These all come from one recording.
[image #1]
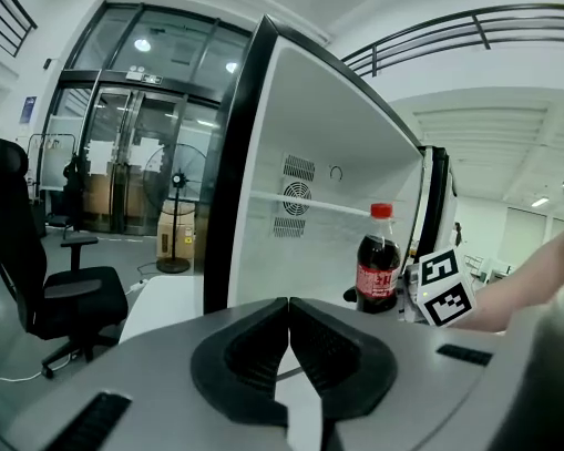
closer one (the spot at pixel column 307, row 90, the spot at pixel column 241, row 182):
The spot at pixel column 241, row 182.
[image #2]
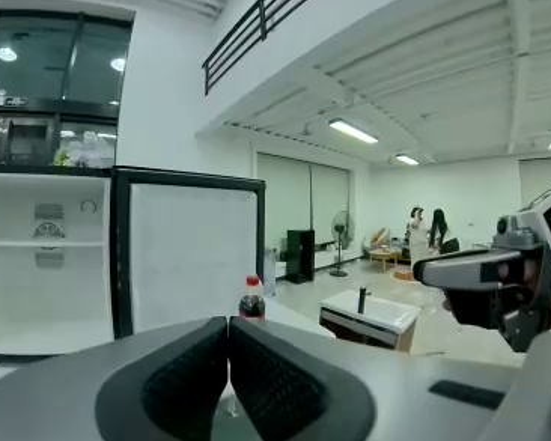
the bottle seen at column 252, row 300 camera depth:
20.1 in.
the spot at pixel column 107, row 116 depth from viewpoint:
102.8 in.
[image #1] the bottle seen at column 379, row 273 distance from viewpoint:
8.1 in.
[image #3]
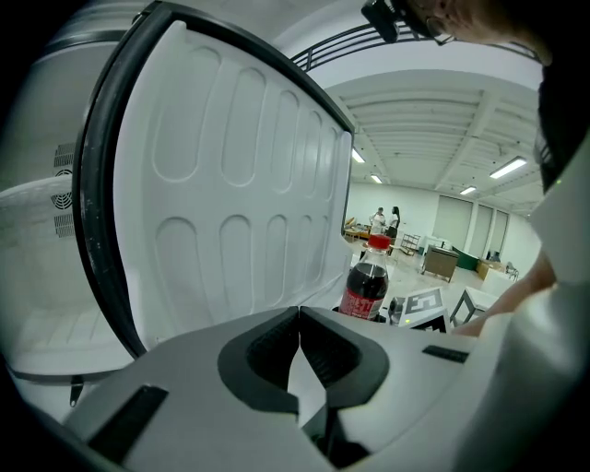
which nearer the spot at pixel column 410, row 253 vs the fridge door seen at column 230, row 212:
The fridge door seen at column 230, row 212.
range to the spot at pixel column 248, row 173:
5.4 in.
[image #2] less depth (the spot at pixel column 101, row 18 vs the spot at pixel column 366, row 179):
The spot at pixel column 101, row 18.
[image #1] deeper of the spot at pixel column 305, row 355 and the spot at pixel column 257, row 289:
The spot at pixel column 257, row 289.
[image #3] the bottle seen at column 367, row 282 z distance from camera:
6.9 in.
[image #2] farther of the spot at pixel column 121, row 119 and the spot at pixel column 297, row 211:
The spot at pixel column 297, row 211.
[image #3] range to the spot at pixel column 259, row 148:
5.4 in.
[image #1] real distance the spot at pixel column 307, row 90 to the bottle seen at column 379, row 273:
10.4 in.
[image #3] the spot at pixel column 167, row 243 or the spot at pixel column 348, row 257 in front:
The spot at pixel column 167, row 243.
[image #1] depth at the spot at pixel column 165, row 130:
89.6 in.
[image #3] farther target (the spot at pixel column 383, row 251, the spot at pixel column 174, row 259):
The spot at pixel column 383, row 251.
